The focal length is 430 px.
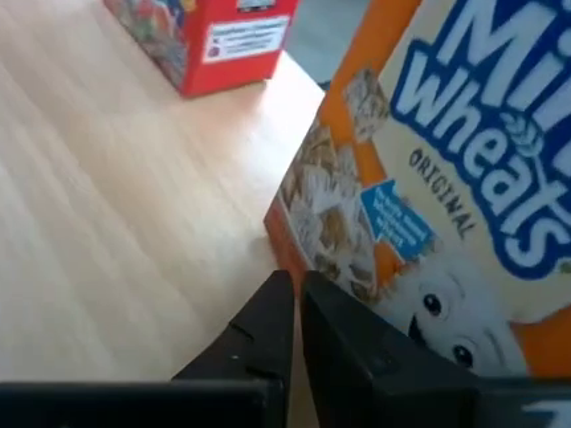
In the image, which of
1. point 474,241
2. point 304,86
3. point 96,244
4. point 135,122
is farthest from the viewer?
point 304,86

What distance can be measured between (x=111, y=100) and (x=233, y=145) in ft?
0.148

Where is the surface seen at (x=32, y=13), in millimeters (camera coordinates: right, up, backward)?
(-98, 78, -163)

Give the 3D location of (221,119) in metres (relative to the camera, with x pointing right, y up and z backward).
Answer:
(-0.024, 0.035, -0.160)

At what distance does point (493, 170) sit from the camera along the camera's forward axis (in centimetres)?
6.4

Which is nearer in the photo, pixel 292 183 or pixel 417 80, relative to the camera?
pixel 417 80

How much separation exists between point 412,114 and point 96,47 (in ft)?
0.448

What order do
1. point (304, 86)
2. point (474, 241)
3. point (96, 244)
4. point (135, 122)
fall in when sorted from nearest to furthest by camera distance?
1. point (474, 241)
2. point (96, 244)
3. point (135, 122)
4. point (304, 86)

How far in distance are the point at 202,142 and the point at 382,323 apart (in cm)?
9.7

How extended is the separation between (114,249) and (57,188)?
26 mm

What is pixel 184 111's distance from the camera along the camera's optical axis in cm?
15.6

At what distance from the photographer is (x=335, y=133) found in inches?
3.78

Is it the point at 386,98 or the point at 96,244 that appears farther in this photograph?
the point at 96,244

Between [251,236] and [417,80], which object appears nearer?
[417,80]

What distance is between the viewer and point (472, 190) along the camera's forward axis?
68 mm

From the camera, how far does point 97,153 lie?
13.2 centimetres

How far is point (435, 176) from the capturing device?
7.3cm

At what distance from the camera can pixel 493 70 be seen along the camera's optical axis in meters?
0.062

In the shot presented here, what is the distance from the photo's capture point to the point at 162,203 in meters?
0.128

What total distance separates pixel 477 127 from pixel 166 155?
0.101 metres

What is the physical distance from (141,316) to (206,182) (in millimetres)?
50

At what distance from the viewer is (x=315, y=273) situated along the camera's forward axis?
102 mm

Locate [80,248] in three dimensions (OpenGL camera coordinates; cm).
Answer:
(-5.4, -0.9, -11.1)
